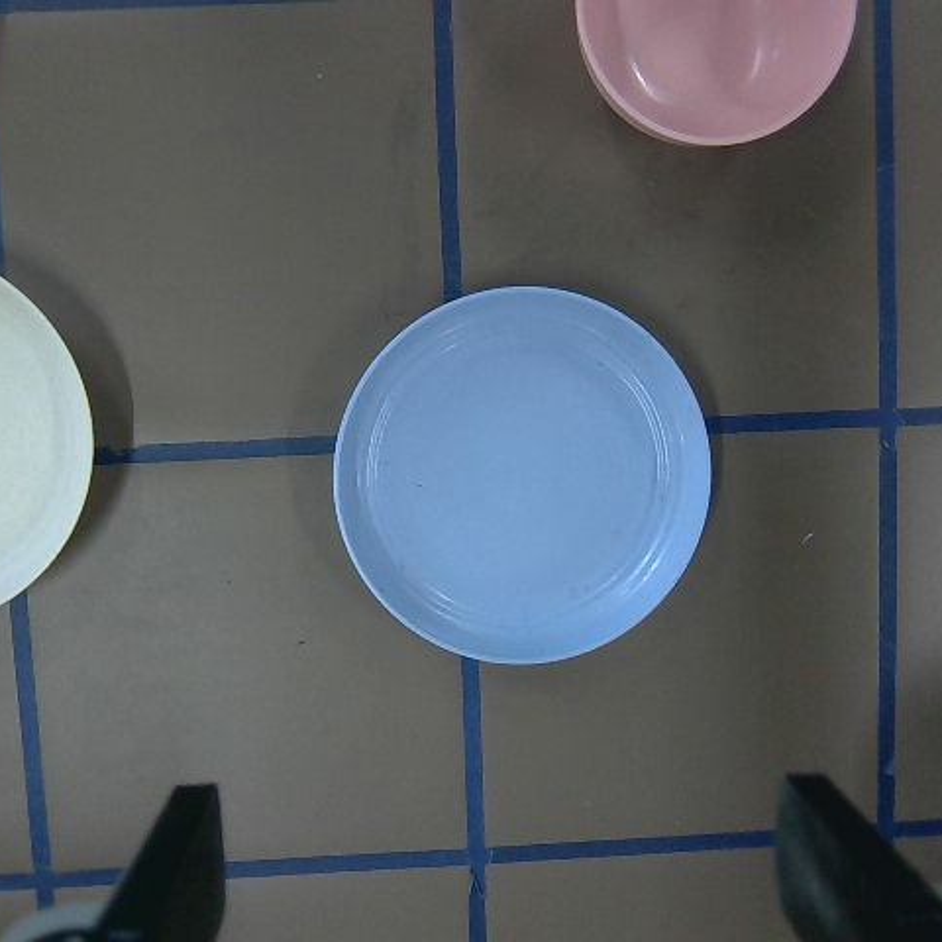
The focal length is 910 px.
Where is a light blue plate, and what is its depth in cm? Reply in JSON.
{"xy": [524, 446], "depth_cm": 49.9}
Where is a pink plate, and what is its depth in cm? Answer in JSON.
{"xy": [693, 69], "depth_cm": 48.3}
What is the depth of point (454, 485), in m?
0.499
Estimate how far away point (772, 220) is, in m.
0.497
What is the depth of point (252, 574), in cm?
50.6
